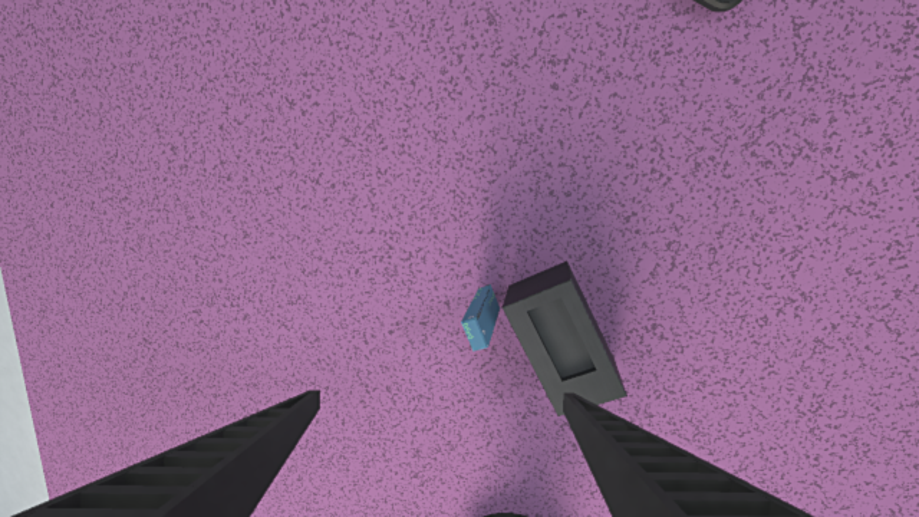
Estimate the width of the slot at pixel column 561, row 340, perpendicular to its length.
20 millimetres
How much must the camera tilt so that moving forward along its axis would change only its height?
19°
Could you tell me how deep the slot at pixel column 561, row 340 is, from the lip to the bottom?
4 millimetres
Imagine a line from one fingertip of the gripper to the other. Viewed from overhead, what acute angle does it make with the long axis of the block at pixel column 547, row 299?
61°
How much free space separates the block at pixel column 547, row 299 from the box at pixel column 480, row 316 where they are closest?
11 millimetres
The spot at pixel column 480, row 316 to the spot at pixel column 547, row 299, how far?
38 millimetres
